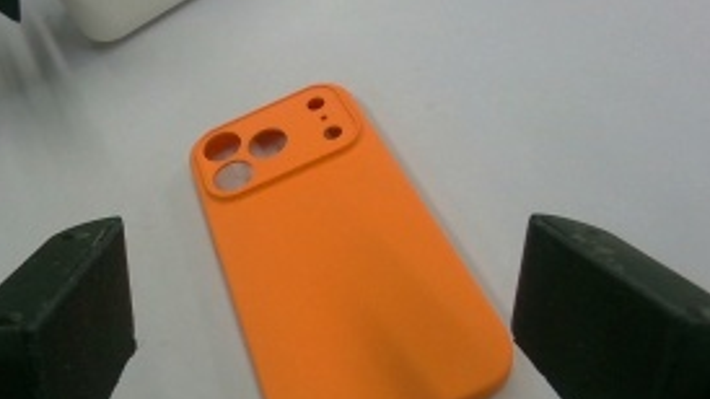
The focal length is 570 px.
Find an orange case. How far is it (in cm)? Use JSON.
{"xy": [374, 330], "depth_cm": 17.4}
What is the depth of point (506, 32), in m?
0.249
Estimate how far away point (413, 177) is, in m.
0.218
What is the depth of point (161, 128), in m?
0.277
